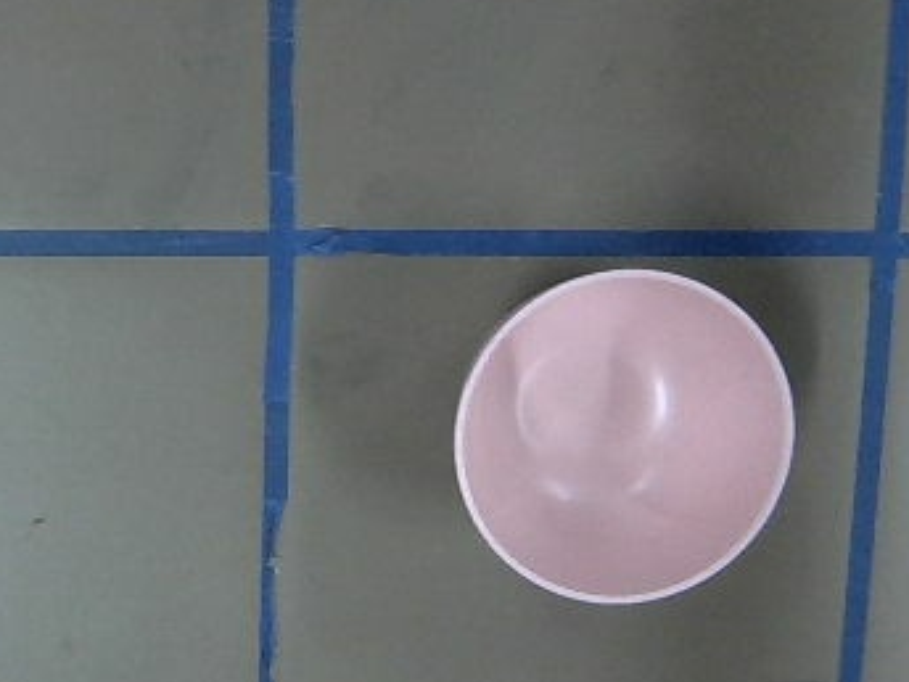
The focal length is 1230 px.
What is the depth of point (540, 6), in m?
0.457
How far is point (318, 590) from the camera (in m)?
0.485
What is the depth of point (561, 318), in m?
0.471
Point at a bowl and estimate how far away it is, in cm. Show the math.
Position in the image: (627, 408)
Endpoints: (624, 270), (624, 601)
Size in the image = 601 - 270 = 331 px
Actual size ~ 12.0 cm
Depth = focal length * actual size / size in the image = 1230 * 12.0 / 331 = 44.6 cm
